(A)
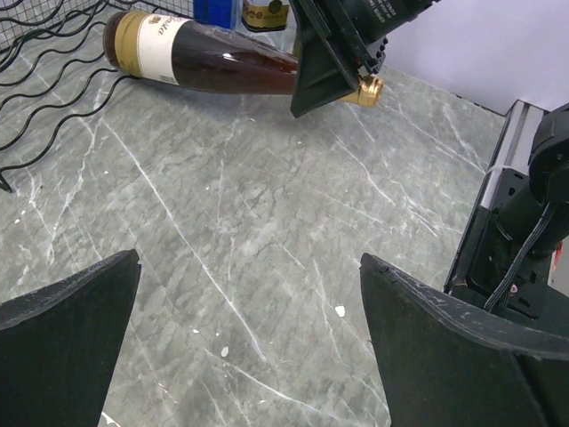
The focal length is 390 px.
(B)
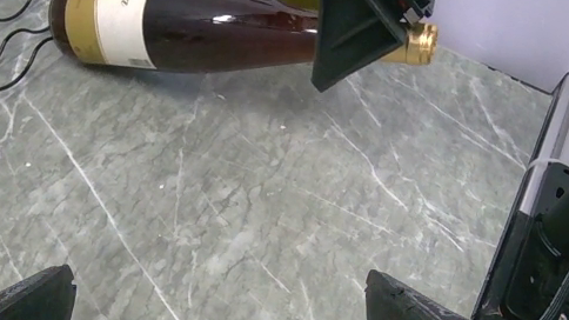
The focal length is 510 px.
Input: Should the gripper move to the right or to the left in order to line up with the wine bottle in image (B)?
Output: left
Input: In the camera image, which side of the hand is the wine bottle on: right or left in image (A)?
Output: left
